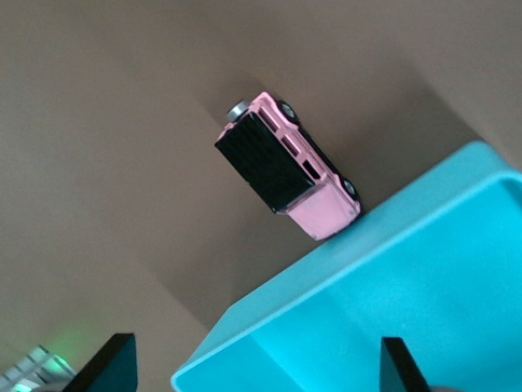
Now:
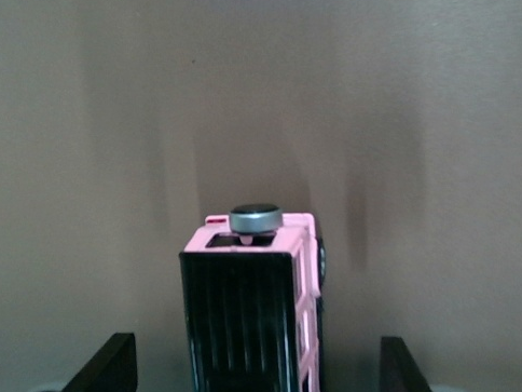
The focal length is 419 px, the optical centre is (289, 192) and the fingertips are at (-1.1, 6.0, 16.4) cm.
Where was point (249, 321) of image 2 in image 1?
[258, 151]
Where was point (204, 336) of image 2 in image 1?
[247, 172]
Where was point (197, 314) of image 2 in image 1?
[238, 165]
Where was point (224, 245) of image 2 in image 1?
[229, 129]
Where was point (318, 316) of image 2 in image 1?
[307, 138]
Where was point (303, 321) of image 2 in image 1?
[286, 139]
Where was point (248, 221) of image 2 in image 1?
[234, 112]
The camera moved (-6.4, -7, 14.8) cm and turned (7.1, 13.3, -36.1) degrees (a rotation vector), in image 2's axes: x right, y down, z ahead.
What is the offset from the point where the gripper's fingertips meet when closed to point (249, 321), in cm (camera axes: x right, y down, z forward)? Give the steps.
Same point in image 1: (258, 151)
Lens distortion: small
Corrected for the turn = (258, 151) rotated by (-7.1, -13.3, 36.1) degrees = (179, 158)
Disparity in y = 158 - 321 = -163 px
Pixels from centre = 158 - 192 = -34 px
Depth = (focal length * move down - pixels from centre * move ahead) / disparity = (419 * (-7) - (-34) * 14.8) / (-163) = (-2933 - (-503.2)) / (-163) = -2429.8 / (-163) = 14.9 cm
Right of the camera = (x - centre x) * depth / focal length = (249 - 289) * 14.9 / 419 = -1.4 cm
Down from the camera = (y - centre y) * depth / focal length = (321 - 192) * 14.9 / 419 = 4.6 cm
Offset = (right, down, depth) - fingertips = (-1.4, 4.6, 14.9) - (-1.1, 6.0, 16.4) = (-0.3, -1.4, -1.5) cm
Between the fingers? maybe
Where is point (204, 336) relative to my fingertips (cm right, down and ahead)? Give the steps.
Same point in image 1: (247, 172)
Lens distortion: small
Corrected for the turn = (247, 172) rotated by (-7.1, -13.3, 36.1) degrees = (156, 168)
Disparity in y = 168 - 336 = -168 px
Pixels from centre = 168 - 192 = -24 px
Depth = (focal length * move down - pixels from centre * move ahead) / disparity = (419 * (-7) - (-24) * 14.8) / (-168) = (-2933 - (-355.2)) / (-168) = -2577.8 / (-168) = 15.3 cm
Right of the camera = (x - centre x) * depth / focal length = (204 - 289) * 15.3 / 419 = -3.1 cm
Down from the camera = (y - centre y) * depth / focal length = (336 - 192) * 15.3 / 419 = 5.3 cm
Offset = (right, down, depth) - fingertips = (-3.1, 5.3, 15.3) - (-1.1, 6.0, 16.4) = (-2.0, -0.7, -1.1) cm
Between the fingers? maybe
